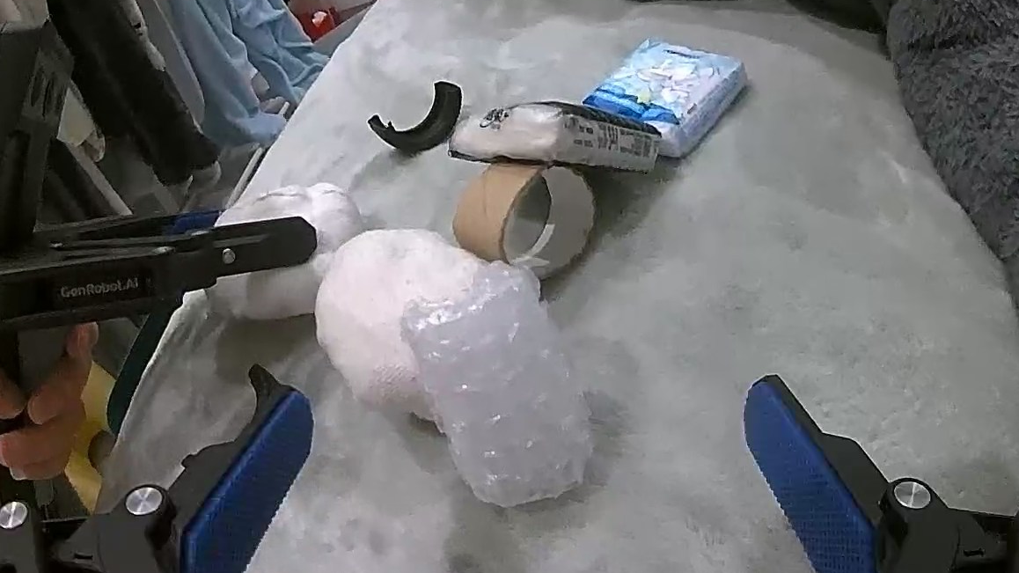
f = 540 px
<question>With the camera turning rightward, would whatever is at the centre of the current view leave the shot earlier or later than the blue tissue pack?</question>
<answer>earlier</answer>
<question>If the photo were mistakenly rotated 180 degrees and then flipped top-to-bottom, which side of centre would the blue tissue pack be on, left or right?</question>
<answer>left</answer>
